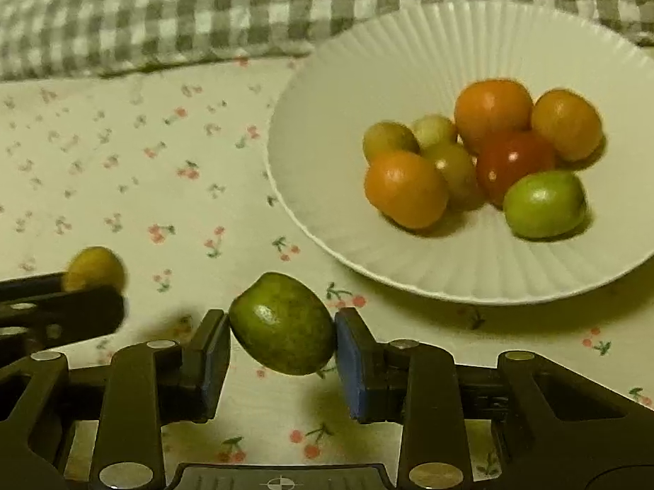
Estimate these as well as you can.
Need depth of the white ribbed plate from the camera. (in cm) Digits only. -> 29.4
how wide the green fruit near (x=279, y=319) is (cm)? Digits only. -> 2.8
